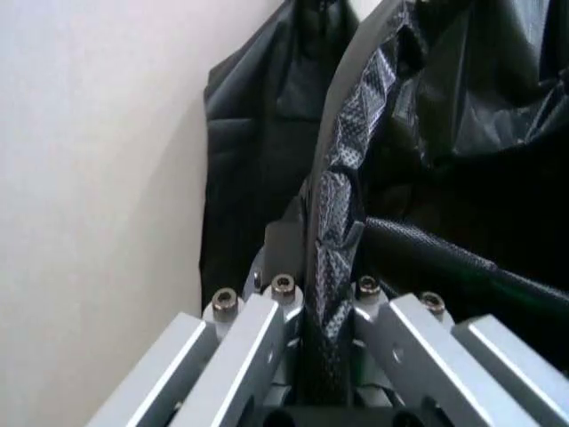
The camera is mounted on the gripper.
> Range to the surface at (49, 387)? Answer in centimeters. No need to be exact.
35
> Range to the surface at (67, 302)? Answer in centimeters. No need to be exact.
33
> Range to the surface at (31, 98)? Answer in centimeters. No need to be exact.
28
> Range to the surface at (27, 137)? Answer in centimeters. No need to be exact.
29
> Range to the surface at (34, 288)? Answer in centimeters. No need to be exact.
32
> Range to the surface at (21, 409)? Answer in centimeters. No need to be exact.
34
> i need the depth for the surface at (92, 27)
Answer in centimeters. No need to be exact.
29
